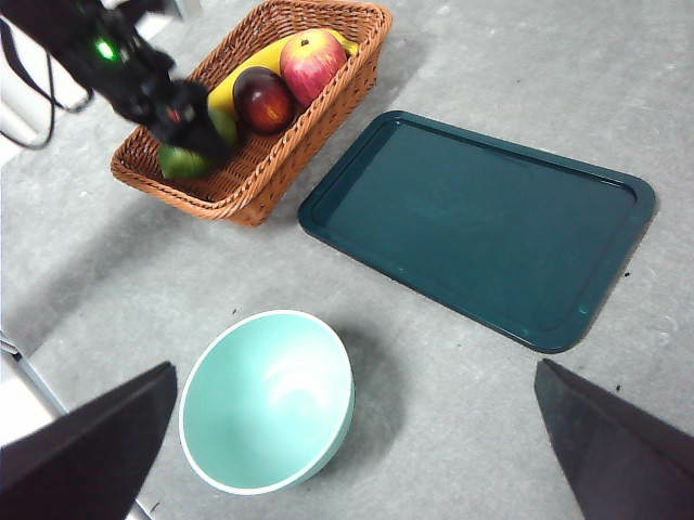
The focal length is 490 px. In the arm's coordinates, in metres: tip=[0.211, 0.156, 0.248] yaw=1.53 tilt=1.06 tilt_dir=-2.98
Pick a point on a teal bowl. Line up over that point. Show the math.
Teal bowl: pixel (269, 401)
Going straight down, the gripper lands: below the image
Gap right in the image ≈ -0.141 m
Gap up in the image ≈ 0.089 m
Image right, in the arm's axes = (cos(yaw), sin(yaw)) = (cos(1.53), sin(1.53)) = (0.041, 0.999)
Image up, in the arm's axes = (-sin(yaw), cos(yaw)) = (-0.999, 0.041)
Move = gap right * image right + gap up * image up = -0.141 * (0.041, 0.999) + 0.089 * (-0.999, 0.041) = (-0.095, -0.137) m
Target = tip + move = (0.211, 0.156) + (-0.095, -0.137) = (0.116, 0.019) m
Length of the move = sqrt((-0.095)^2 + (-0.137)^2) = 0.167 m
Lined up already (within 0.02 m)? 0.167 >= 0.02, so no
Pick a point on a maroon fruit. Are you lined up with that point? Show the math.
Maroon fruit: pixel (262, 98)
Going straight down, the gripper lands: below the image
Gap right in the image ≈ -0.146 m
Gap up in the image ≈ 0.374 m
Image right, in the arm's axes = (cos(yaw), sin(yaw)) = (cos(1.53), sin(1.53)) = (0.041, 0.999)
Image up, in the arm's axes = (-sin(yaw), cos(yaw)) = (-0.999, 0.041)
Move = gap right * image right + gap up * image up = -0.146 * (0.041, 0.999) + 0.374 * (-0.999, 0.041) = (-0.380, -0.131) m
Target = tip + move = (0.211, 0.156) + (-0.380, -0.131) = (-0.169, 0.025) m
Length of the move = sqrt((-0.380)^2 + (-0.131)^2) = 0.402 m
Lined up (within 0.02 m)? 0.402 >= 0.02, so no
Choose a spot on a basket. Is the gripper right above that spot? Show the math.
Basket: pixel (284, 157)
Going straight down, the gripper lands: below the image
Gap right in the image ≈ -0.118 m
Gap up in the image ≈ 0.286 m
Image right, in the arm's axes = (cos(yaw), sin(yaw)) = (cos(1.53), sin(1.53)) = (0.041, 0.999)
Image up, in the arm's axes = (-sin(yaw), cos(yaw)) = (-0.999, 0.041)
Move = gap right * image right + gap up * image up = -0.118 * (0.041, 0.999) + 0.286 * (-0.999, 0.041) = (-0.291, -0.106) m
Target = tip + move = (0.211, 0.156) + (-0.291, -0.106) = (-0.080, 0.050) m
Length of the move = sqrt((-0.291)^2 + (-0.106)^2) = 0.310 m
Lined up (within 0.02 m)? 0.310 >= 0.02, so no
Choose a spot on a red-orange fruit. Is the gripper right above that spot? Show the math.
Red-orange fruit: pixel (311, 63)
Going straight down, the gripper lands: below the image
Gap right in the image ≈ -0.091 m
Gap up in the image ≈ 0.394 m
Image right, in the arm's axes = (cos(yaw), sin(yaw)) = (cos(1.53), sin(1.53)) = (0.041, 0.999)
Image up, in the arm's axes = (-sin(yaw), cos(yaw)) = (-0.999, 0.041)
Move = gap right * image right + gap up * image up = -0.091 * (0.041, 0.999) + 0.394 * (-0.999, 0.041) = (-0.397, -0.075) m
Target = tip + move = (0.211, 0.156) + (-0.397, -0.075) = (-0.186, 0.081) m
Length of the move = sqrt((-0.397)^2 + (-0.075)^2) = 0.404 m
Lined up (within 0.02 m)? 0.404 >= 0.02, so no
